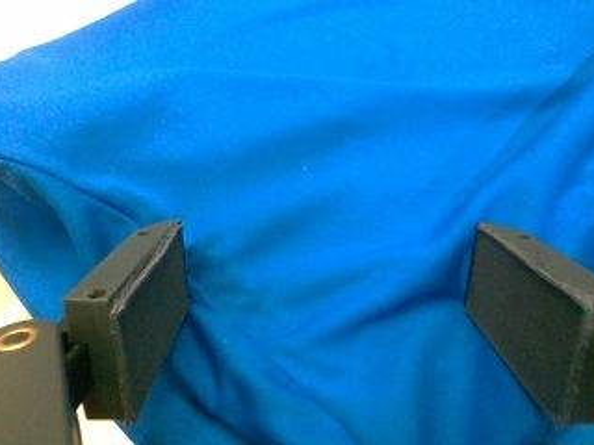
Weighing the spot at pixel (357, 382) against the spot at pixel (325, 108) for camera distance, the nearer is the spot at pixel (357, 382).
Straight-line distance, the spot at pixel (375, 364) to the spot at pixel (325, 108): 3.2 in.
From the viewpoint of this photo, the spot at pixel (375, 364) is 3.6 in away.
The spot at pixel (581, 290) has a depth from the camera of 2.6 in.
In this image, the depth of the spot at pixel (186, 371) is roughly 3.5 in.
